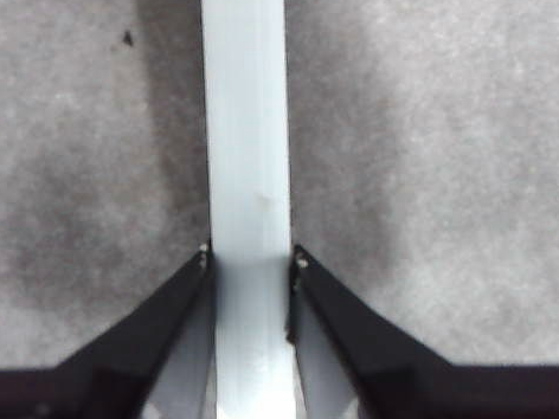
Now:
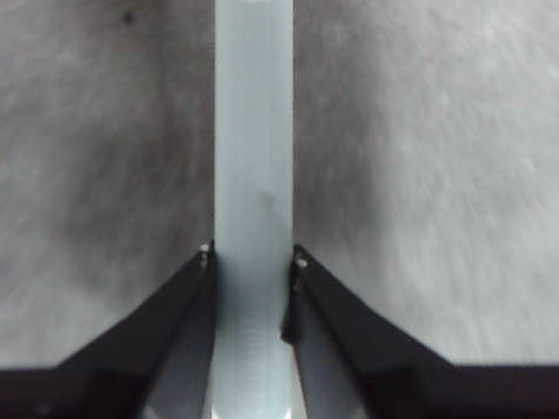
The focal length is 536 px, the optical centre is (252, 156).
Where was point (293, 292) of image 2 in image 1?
on the gripper
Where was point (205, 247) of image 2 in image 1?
on the gripper
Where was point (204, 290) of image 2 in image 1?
on the gripper
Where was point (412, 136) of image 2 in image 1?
[482, 120]
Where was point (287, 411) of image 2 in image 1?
moved
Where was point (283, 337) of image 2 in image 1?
moved
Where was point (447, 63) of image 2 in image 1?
[512, 22]
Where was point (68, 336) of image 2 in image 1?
hidden
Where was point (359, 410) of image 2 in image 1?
on the gripper
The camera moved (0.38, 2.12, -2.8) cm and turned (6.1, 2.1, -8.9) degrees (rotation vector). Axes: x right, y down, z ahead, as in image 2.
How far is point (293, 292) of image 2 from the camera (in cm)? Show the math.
Match in image 1: it moves with the camera, so can't triangulate
Estimated depth ~ 11.8 cm
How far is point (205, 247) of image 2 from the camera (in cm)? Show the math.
Match in image 1: it moves with the camera, so can't triangulate
Estimated depth ~ 13.1 cm
